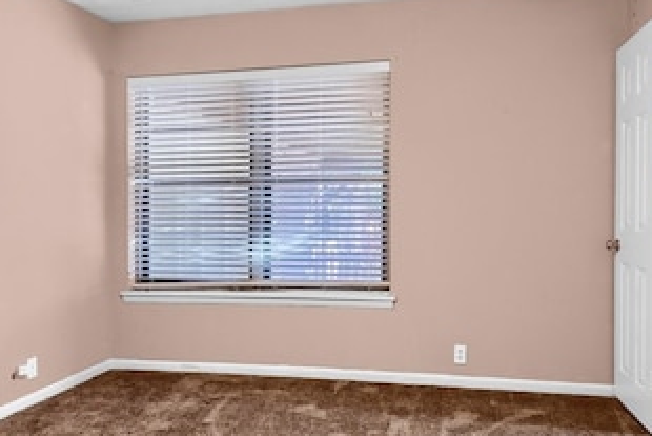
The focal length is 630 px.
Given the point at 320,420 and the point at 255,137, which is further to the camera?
the point at 255,137

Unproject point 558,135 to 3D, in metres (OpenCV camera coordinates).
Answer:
(1.42, -0.50, 3.82)

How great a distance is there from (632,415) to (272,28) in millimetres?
3224

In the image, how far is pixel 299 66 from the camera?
423 cm

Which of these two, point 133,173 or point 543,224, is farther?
point 133,173

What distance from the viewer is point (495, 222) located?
3.91 meters

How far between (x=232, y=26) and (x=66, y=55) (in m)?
1.09

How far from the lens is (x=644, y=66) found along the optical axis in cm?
322

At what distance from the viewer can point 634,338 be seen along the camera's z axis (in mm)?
3374

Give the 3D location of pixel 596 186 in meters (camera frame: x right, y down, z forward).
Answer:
(1.64, -0.19, 3.78)

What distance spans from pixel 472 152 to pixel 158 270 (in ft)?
7.67

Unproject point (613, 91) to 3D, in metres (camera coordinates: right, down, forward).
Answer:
(1.72, -0.76, 3.76)

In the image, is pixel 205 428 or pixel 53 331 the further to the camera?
pixel 53 331

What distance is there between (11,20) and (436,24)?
2500 mm

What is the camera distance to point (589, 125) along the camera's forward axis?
12.4ft

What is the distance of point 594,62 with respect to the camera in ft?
12.4

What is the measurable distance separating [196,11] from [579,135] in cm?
261

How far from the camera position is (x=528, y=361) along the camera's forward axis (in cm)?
388

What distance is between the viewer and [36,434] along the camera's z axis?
10.6 feet

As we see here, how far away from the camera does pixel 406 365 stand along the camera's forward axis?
13.3ft

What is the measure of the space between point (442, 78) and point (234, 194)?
1.61m
